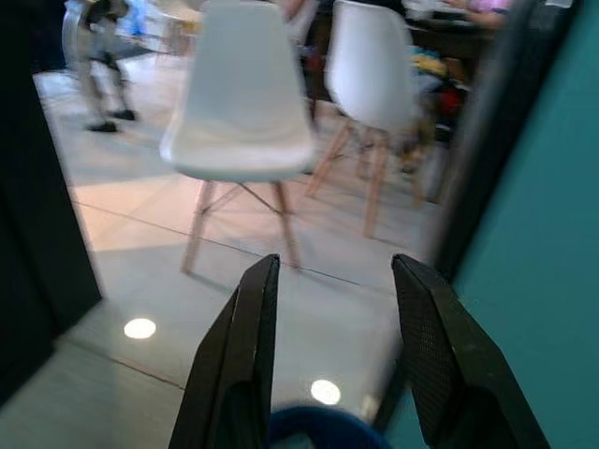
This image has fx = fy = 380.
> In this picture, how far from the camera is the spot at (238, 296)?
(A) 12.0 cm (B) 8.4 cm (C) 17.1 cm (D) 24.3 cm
B
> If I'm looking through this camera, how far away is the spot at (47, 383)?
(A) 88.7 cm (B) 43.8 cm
A
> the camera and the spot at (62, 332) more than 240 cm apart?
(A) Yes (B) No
B
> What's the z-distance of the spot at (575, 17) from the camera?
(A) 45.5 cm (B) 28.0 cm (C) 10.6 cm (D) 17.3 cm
B
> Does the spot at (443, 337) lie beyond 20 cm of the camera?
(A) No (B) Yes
A
